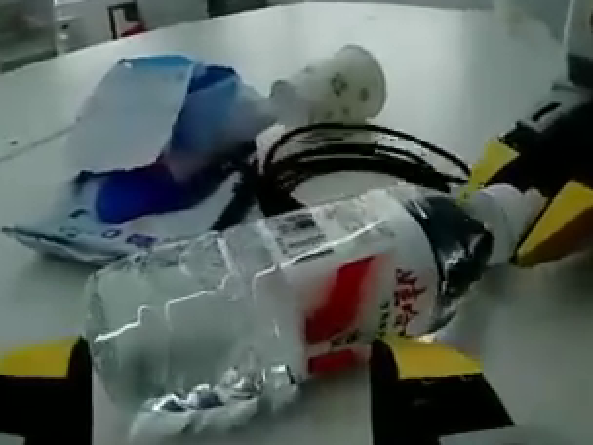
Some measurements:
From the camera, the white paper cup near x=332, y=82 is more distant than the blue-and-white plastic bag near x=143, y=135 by 8.7 centimeters.
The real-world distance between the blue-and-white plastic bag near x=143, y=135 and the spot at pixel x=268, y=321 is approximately 16.1 centimeters.
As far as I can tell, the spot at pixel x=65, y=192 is 26.4 centimeters from the camera.
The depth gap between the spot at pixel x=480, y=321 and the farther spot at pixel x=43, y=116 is 26.7 centimeters.
